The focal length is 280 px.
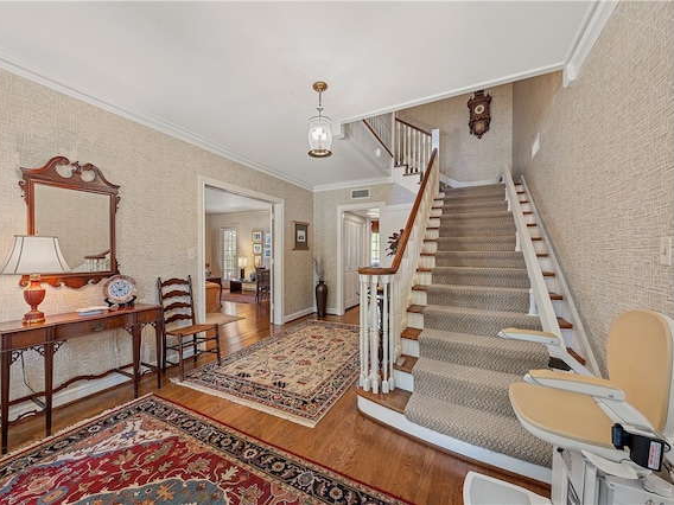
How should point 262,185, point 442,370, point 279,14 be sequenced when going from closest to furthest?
1. point 279,14
2. point 442,370
3. point 262,185

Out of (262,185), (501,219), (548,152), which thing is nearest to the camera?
(548,152)

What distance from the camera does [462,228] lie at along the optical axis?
3535 mm

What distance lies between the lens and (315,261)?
5605 millimetres

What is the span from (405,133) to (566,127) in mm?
3034

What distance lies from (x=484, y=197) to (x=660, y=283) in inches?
127

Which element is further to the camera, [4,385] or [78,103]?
[78,103]

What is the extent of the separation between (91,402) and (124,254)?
1277 millimetres

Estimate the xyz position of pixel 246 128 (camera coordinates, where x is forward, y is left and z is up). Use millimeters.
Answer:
(3009, 1012, 1369)

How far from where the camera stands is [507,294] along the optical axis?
8.16 feet

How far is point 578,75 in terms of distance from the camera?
2024 mm

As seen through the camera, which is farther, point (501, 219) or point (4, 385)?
point (501, 219)

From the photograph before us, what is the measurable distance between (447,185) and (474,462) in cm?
491

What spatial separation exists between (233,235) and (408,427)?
8503 mm

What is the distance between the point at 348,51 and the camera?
1.89 meters

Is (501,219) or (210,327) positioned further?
(501,219)

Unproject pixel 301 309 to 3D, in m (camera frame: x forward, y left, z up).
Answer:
(5.27, 0.69, -1.10)

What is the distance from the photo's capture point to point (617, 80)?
151 centimetres

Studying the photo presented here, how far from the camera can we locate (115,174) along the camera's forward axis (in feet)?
8.17

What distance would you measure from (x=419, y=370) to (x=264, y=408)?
4.11 feet

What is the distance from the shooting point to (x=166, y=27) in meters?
1.64

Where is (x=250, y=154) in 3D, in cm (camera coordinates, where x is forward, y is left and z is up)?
(378, 120, 136)

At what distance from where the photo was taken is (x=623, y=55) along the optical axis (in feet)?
4.77
